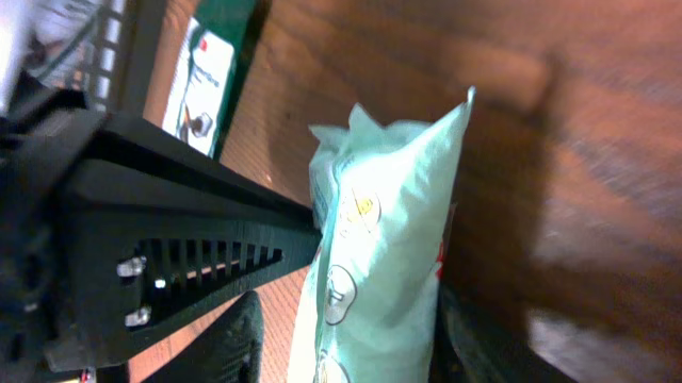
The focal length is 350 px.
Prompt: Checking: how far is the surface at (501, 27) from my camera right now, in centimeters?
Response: 9.6 cm

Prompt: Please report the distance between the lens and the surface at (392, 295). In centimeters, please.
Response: 7.9 cm

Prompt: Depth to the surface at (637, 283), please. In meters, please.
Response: 0.069 m

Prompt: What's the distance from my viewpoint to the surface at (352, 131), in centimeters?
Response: 10.6 cm

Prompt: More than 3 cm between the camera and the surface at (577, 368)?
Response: yes

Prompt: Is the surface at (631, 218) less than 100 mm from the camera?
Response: yes

